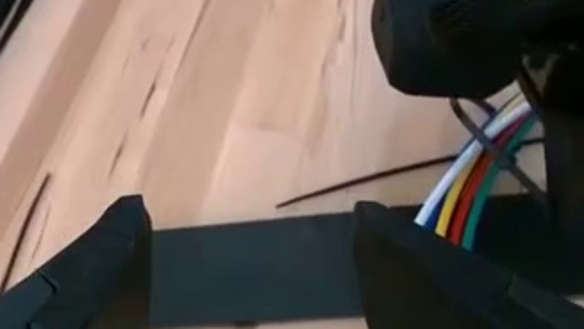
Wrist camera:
Q: Let me know the depth of pixel <99, 163>. (in mm)
A: 329 mm
Q: Let me know the depth of pixel <259, 295>. (in mm)
A: 287 mm
Q: Let me know the depth of pixel <295, 270>. (in mm)
A: 291 mm
Q: Let me know the depth of pixel <325, 97>. (in mm)
A: 339 mm
Q: Let me know the depth of pixel <113, 299>. (in mm)
A: 71 mm
